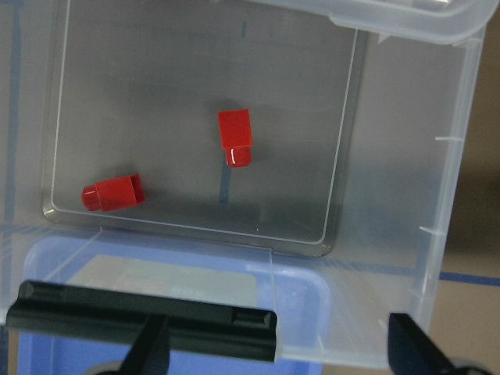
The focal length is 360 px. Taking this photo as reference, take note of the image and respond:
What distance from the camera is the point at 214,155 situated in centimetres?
39.1

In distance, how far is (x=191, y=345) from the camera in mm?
236

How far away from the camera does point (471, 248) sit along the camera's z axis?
41.7cm

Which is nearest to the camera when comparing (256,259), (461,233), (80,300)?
(80,300)

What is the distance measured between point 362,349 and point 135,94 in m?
0.32

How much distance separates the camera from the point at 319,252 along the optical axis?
40.6 centimetres

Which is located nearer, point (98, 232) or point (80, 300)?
point (80, 300)

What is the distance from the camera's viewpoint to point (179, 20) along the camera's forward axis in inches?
14.73

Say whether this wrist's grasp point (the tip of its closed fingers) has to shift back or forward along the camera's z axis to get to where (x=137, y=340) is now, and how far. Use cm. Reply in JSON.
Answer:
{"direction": "back", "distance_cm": 3.7}

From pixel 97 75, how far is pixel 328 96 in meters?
0.24

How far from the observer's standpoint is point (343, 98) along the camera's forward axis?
390mm

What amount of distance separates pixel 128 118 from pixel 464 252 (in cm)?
40.6

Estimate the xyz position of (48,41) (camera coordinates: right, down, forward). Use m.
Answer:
(-0.210, -0.149, 0.370)

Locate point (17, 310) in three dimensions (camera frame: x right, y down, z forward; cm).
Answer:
(-15.1, 7.9, 23.0)

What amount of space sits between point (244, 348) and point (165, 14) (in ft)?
1.07

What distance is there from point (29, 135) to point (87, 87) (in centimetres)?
8.0

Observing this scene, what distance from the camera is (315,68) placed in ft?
1.26

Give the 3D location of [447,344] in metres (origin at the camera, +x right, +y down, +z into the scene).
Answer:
(0.232, 0.188, 0.429)

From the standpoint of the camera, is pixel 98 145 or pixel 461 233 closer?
pixel 98 145

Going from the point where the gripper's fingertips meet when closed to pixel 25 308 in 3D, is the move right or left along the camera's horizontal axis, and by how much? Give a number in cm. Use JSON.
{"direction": "left", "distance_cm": 15.8}

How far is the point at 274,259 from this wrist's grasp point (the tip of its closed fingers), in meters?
0.23

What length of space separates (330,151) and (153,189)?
0.648ft

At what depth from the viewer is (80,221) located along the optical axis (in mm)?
392

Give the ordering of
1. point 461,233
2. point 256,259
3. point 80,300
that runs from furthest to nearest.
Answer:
1. point 461,233
2. point 256,259
3. point 80,300

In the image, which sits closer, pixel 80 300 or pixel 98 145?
pixel 80 300

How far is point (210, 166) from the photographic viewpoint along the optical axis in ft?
1.29

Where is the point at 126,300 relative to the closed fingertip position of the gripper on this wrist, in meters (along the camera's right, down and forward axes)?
(-0.096, 0.017, 0.079)
